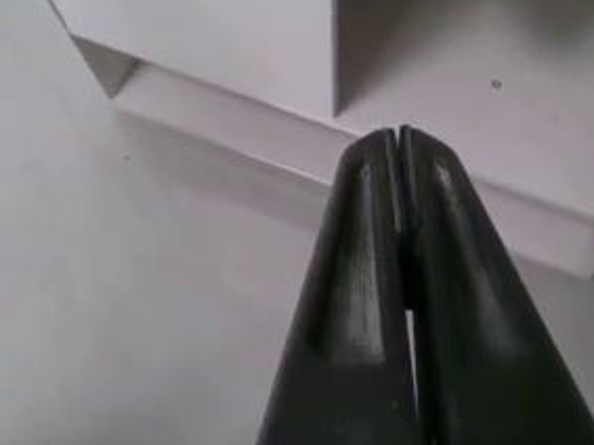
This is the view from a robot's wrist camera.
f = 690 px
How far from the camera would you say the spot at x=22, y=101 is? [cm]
about 79.5 centimeters
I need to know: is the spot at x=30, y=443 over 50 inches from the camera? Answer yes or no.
no
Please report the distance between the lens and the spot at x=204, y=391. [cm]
about 66.3 centimeters
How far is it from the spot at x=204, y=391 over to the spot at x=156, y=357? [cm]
about 5.8 centimeters
